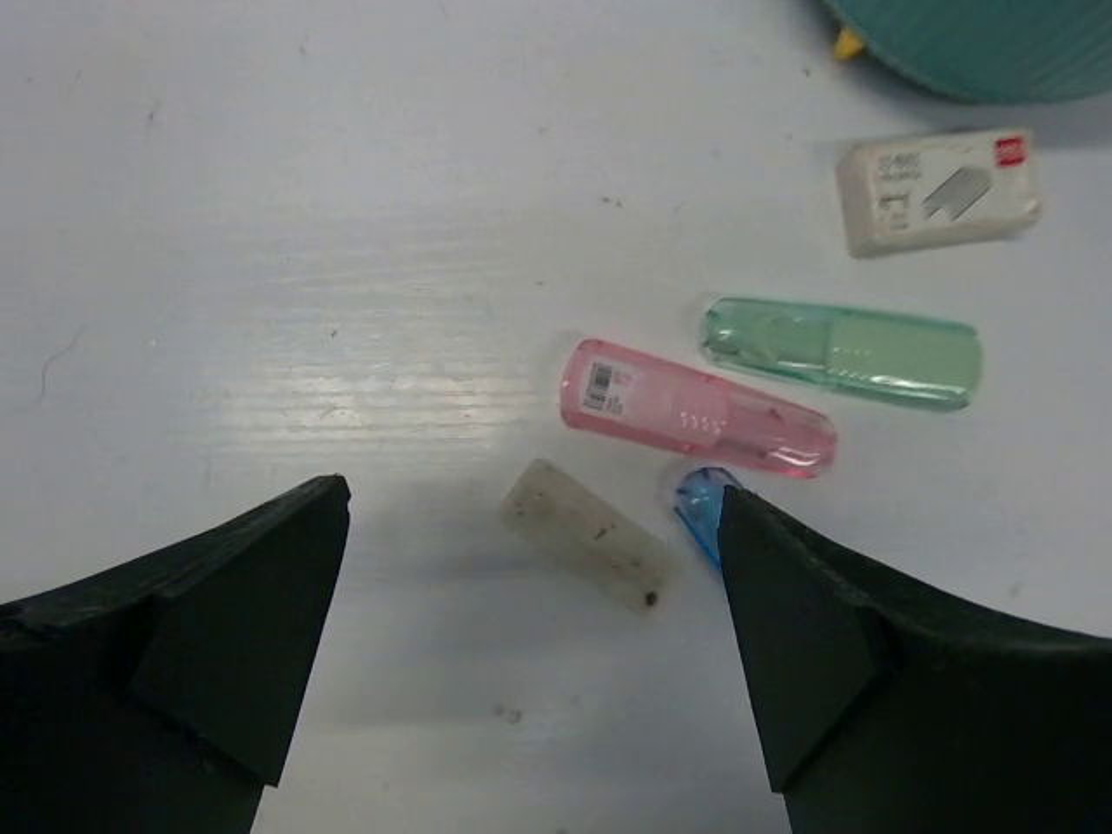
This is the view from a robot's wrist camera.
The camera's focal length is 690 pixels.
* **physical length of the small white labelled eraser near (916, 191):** 56 millimeters
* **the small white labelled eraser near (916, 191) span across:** 32 millimeters
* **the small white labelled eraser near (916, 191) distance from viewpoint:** 202 millimeters
